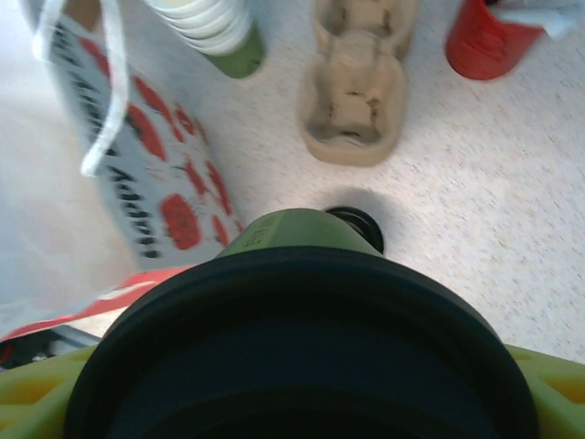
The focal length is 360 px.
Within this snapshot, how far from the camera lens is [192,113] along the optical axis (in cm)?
48.9

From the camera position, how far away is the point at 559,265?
0.396m

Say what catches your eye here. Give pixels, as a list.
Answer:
- takeout coffee (297, 238)

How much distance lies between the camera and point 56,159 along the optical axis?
0.312 metres

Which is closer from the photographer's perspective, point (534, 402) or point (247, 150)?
point (534, 402)

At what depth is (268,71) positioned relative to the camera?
473 mm

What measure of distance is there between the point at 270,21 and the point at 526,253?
0.432m

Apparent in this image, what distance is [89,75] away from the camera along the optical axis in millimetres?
254

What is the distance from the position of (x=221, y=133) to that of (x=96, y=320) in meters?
0.314

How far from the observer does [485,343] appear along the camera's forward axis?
6.2 cm

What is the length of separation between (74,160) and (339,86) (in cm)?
27.5

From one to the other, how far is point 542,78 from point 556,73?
1.5cm

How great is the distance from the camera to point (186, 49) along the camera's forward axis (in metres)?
0.497

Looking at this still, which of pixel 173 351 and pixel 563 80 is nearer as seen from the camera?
pixel 173 351

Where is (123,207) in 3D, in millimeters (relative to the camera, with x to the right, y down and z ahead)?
(-105, -10, 220)

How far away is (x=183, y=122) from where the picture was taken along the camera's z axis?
406 millimetres

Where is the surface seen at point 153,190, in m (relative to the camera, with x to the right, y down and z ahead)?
(-0.102, -0.024, 0.259)
